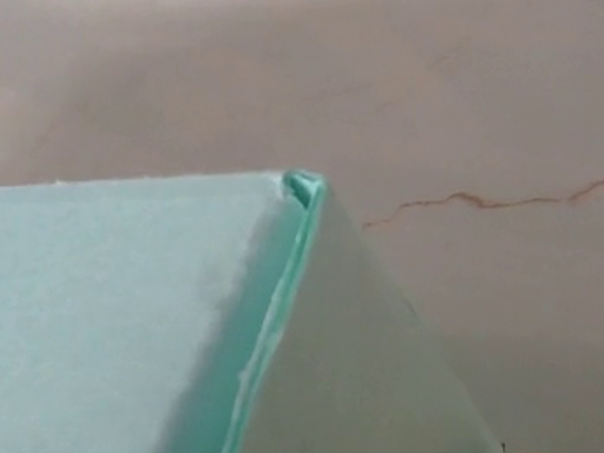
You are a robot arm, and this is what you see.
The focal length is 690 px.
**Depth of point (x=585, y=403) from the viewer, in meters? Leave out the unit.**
0.124

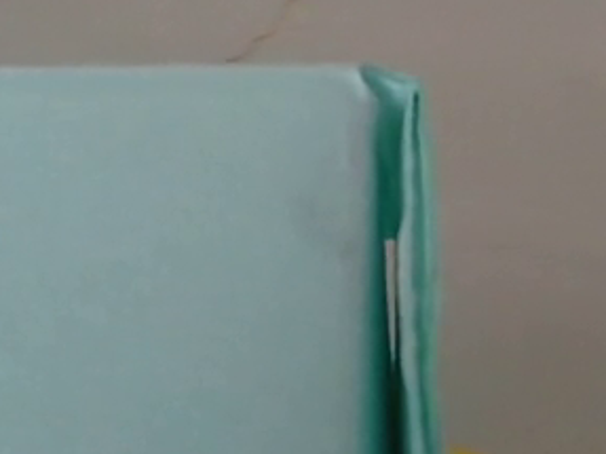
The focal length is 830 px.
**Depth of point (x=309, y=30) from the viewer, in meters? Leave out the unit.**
0.150

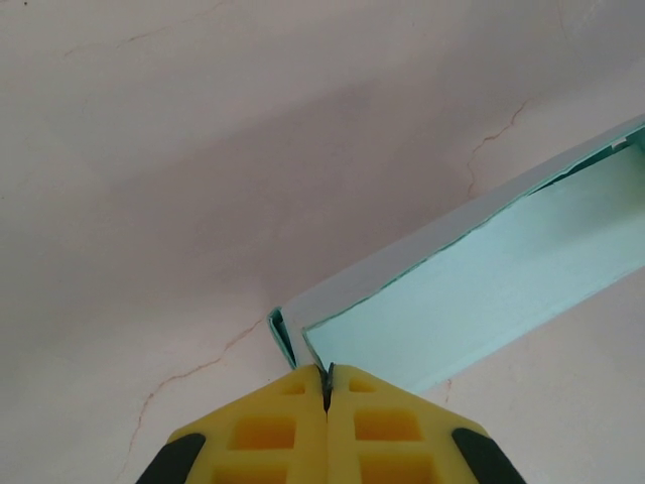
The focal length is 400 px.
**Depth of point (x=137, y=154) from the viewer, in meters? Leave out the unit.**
0.240

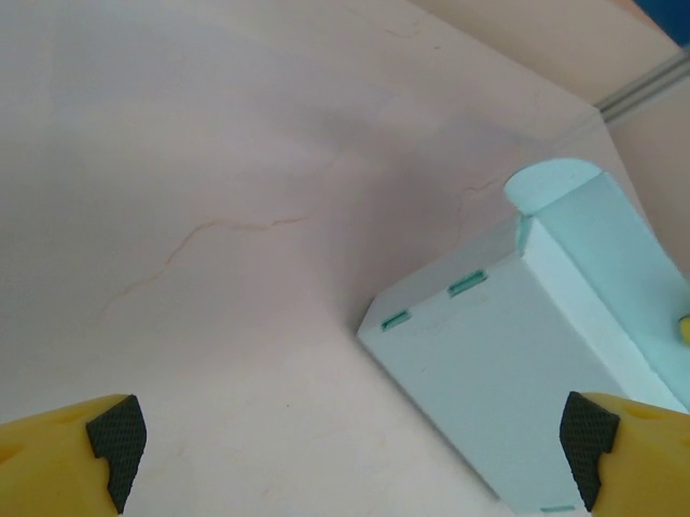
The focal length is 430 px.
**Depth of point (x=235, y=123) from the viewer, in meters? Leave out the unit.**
0.253

